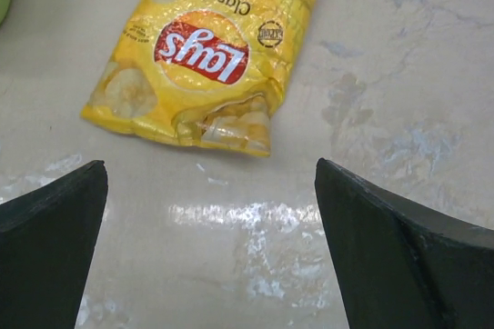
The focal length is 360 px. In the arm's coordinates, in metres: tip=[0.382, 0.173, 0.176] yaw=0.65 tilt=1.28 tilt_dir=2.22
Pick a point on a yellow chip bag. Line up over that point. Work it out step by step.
Yellow chip bag: at (203, 58)
Going straight down, the gripper lands at: (213, 222)
Offset right in the picture ≈ -0.009 m
Offset up in the picture ≈ 0.146 m
Picture right, in the arm's axes = (cos(yaw), sin(yaw)) = (cos(0.65), sin(0.65)) = (0.796, 0.605)
Picture up, in the arm's axes = (-sin(yaw), cos(yaw)) = (-0.605, 0.796)
Move = offset right · picture right + offset up · picture up = -0.009 · (0.796, 0.605) + 0.146 · (-0.605, 0.796) = (-0.095, 0.111) m
Target = tip + move = (0.382, 0.173) + (-0.095, 0.111) = (0.287, 0.284) m
Distance to move = √((-0.095)² + 0.111²) = 0.146 m
Lined up to begin with (within 0.02 m)? 0.146 ≥ 0.02, so no
